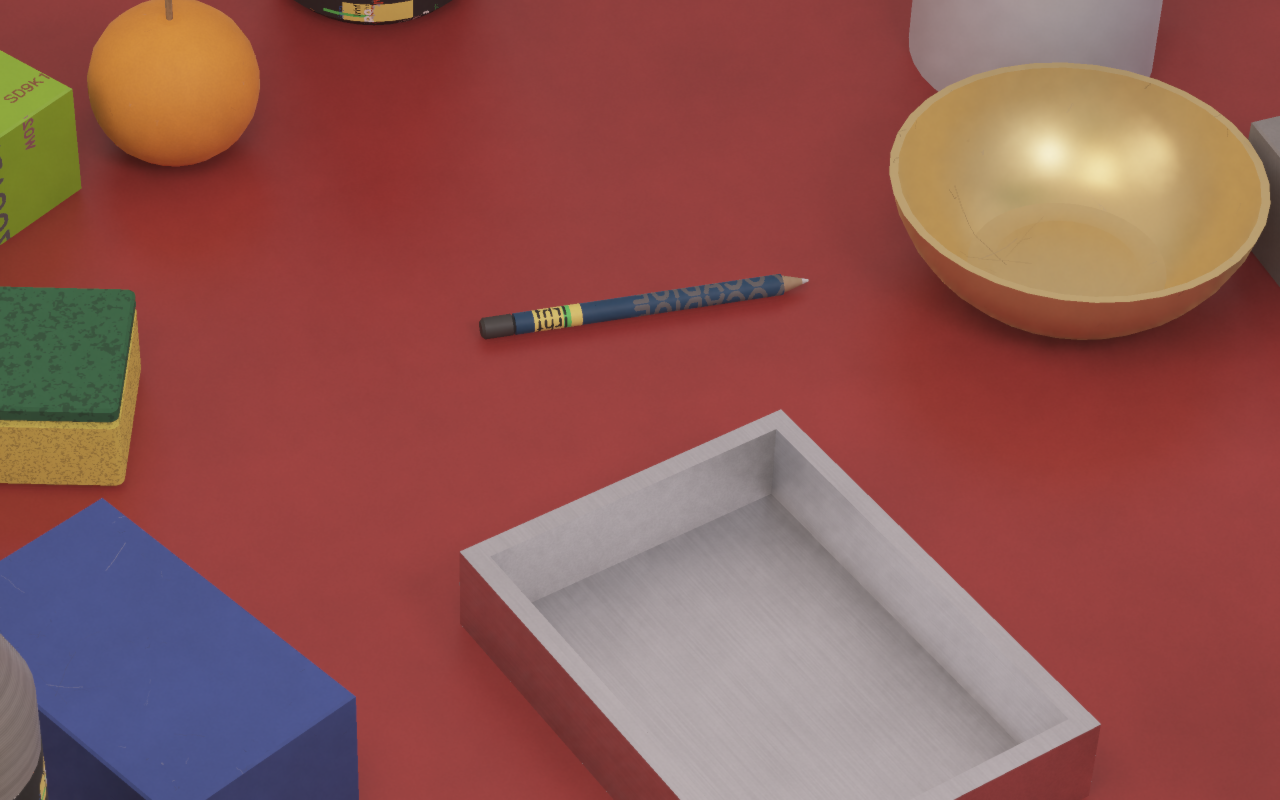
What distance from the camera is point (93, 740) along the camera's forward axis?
1046 millimetres

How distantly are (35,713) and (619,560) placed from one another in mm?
266

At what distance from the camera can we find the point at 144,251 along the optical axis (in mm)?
1283

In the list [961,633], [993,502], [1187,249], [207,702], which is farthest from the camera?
[1187,249]

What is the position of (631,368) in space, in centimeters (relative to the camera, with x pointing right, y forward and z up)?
(-0.3, 124.6, 1.1)

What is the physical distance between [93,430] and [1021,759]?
1.036 ft

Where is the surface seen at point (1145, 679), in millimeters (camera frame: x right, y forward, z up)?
(156, 1147, -86)

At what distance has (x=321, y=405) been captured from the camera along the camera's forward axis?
1.228 metres

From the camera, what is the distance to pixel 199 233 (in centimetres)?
129.1

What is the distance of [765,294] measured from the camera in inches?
50.05

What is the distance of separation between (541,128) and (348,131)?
0.228 ft

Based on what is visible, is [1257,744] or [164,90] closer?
[1257,744]

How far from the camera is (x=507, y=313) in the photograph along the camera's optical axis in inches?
49.81

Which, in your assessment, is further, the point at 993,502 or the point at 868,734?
the point at 993,502

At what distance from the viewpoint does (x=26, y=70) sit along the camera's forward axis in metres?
1.282

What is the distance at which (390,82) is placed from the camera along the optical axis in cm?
135.8

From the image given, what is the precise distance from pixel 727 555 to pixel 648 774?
12.1cm
